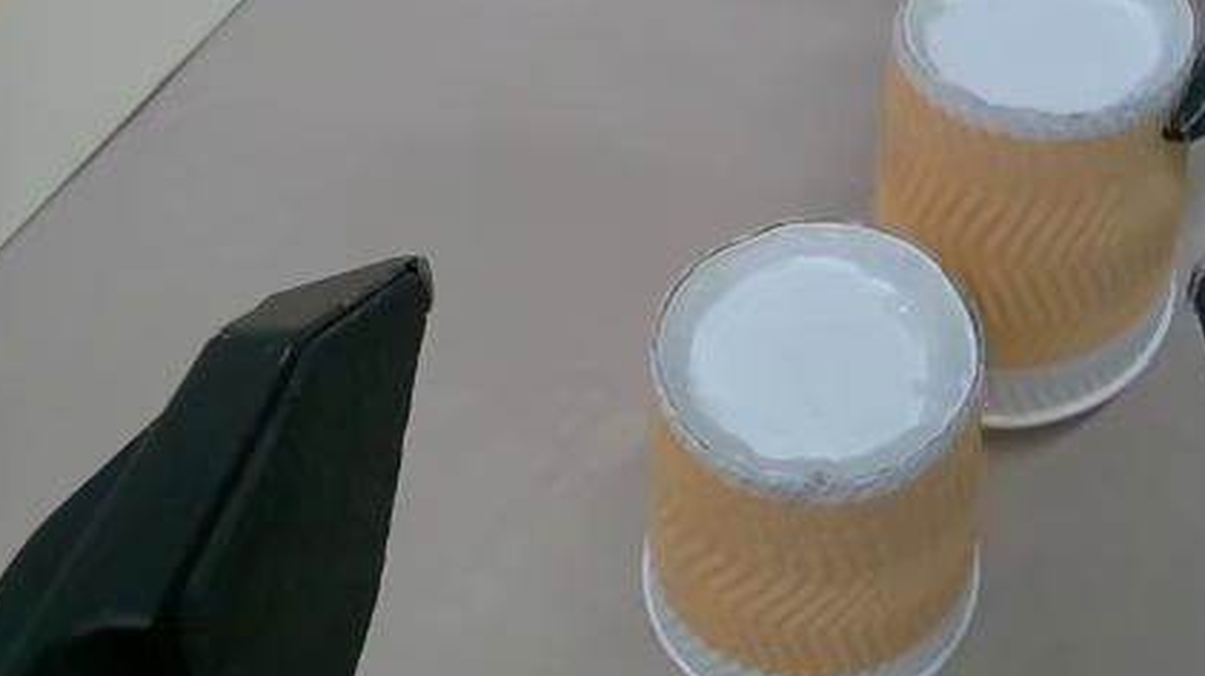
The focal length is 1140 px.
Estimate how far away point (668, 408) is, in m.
0.18
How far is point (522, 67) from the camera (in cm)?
34.6
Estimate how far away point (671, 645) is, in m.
0.23
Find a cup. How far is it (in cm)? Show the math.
Location: (1040, 64)
Edge pixels: (881, 164), (1183, 193)
Size in pixels = sqrt((1183 - 881)^2 + (193 - 164)^2) = 303 px
True size: about 5.7 cm
Depth = focal length * true size / size in pixels = 1140 * 5.7 / 303 = 21.4 cm
